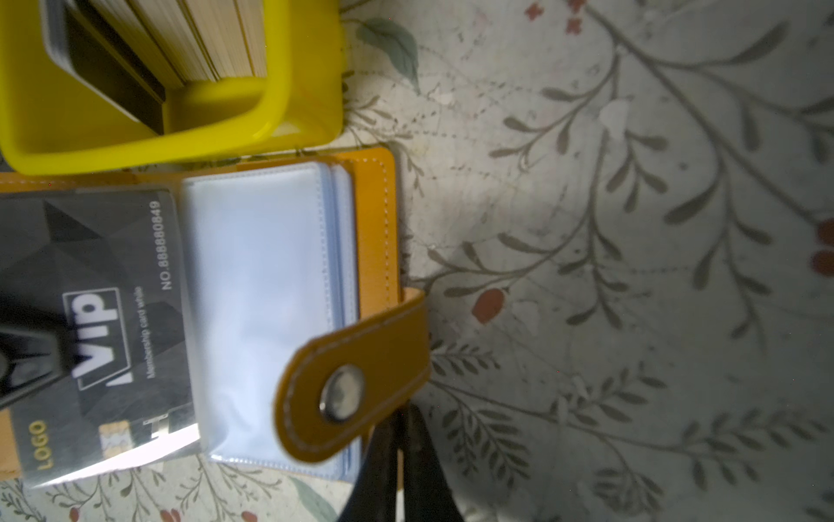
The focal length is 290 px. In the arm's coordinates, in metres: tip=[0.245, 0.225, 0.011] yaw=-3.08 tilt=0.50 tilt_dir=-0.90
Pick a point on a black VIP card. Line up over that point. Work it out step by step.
Black VIP card: at (91, 258)
Spot straight below the gripper: (402, 416)
Gap right in the image ≈ -0.092 m
Gap up in the image ≈ 0.051 m
Image right, in the arm's axes = (cos(yaw), sin(yaw)) = (cos(-3.08), sin(-3.08)) = (-0.998, -0.062)
Image up, in the arm's axes = (-sin(yaw), cos(yaw)) = (0.062, -0.998)
Move = gap right × image right + gap up × image up = -0.092 × (-0.998, -0.062) + 0.051 × (0.062, -0.998) = (0.095, -0.045) m
New position = tip + move = (0.245, 0.225) + (0.095, -0.045) = (0.340, 0.180) m
Length of the move = √(0.095² + (-0.045)²) = 0.105 m
Already lined up (within 0.02 m)? 0.105 ≥ 0.02, so no
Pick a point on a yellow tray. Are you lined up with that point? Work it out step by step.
Yellow tray: at (65, 133)
Spot straight below the gripper: (402, 416)
Gap right in the image ≈ -0.097 m
Gap up in the image ≈ 0.086 m
Image right, in the arm's axes = (cos(yaw), sin(yaw)) = (cos(-3.08), sin(-3.08)) = (-0.998, -0.062)
Image up, in the arm's axes = (-sin(yaw), cos(yaw)) = (0.062, -0.998)
Move = gap right × image right + gap up × image up = -0.097 × (-0.998, -0.062) + 0.086 × (0.062, -0.998) = (0.102, -0.080) m
New position = tip + move = (0.245, 0.225) + (0.102, -0.080) = (0.347, 0.145) m
Length of the move = √(0.102² + (-0.080)²) = 0.130 m
Lined up (within 0.02 m)? 0.130 ≥ 0.02, so no
